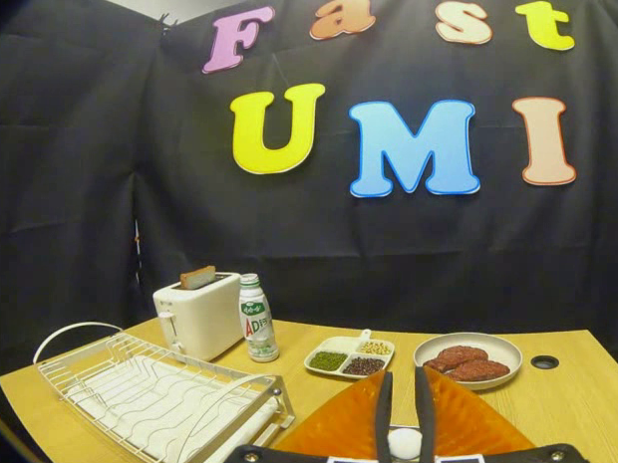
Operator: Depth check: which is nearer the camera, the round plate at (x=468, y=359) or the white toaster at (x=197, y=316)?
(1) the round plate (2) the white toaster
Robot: 1
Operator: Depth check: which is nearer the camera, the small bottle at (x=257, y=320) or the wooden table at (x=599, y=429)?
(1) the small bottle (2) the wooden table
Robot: 2
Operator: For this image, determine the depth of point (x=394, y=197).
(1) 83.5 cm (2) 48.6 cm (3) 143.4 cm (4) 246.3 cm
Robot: 1
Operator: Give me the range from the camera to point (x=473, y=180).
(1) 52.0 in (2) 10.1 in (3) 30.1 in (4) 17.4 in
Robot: 3
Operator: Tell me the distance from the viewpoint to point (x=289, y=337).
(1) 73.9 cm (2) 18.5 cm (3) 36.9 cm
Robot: 1
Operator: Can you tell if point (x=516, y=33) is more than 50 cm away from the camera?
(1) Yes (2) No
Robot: 1
